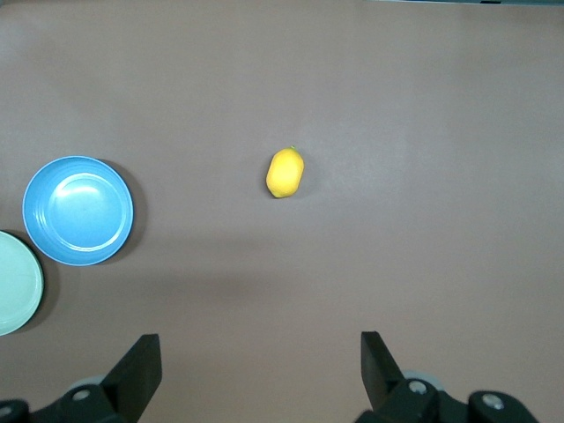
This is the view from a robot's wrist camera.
**Operator question: is the lemon @ [286, 165] on the right of the gripper? Yes or no?**
yes

**Which one, up or down in the camera frame, makes the tool point straight at the lemon @ [286, 165]?**
up

